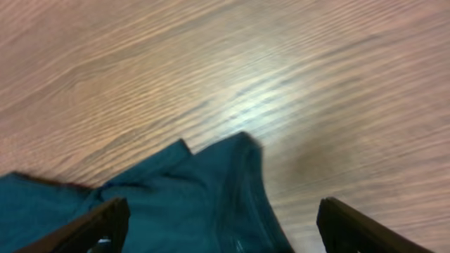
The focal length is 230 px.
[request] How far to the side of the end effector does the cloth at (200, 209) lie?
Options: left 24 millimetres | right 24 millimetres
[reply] left 24 millimetres
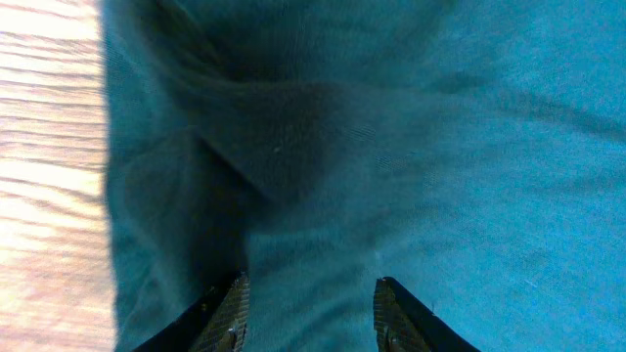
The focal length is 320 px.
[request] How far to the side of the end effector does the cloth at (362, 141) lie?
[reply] right 17 millimetres
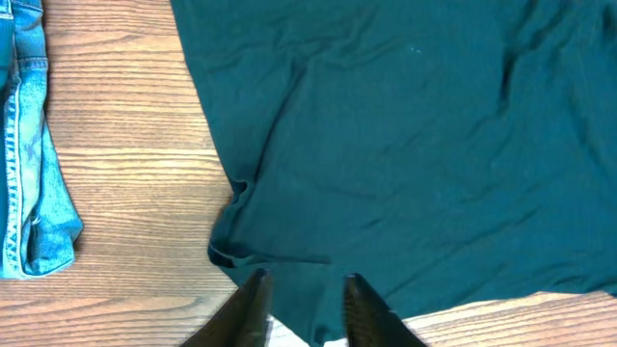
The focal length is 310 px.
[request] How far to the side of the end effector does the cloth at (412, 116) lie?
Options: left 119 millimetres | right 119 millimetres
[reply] right 119 millimetres
